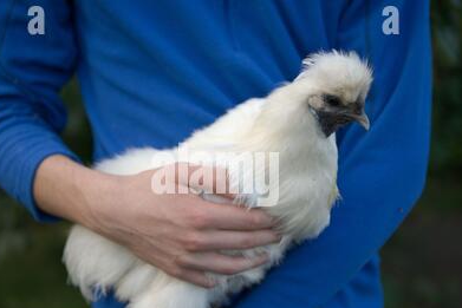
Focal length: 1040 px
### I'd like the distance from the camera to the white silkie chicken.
The depth is 943mm.

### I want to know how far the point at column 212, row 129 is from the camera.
About 980mm.

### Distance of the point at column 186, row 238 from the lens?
Estimated at 927mm.

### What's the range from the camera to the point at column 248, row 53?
Looks like 993mm.

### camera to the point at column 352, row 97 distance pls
It's about 921mm away.

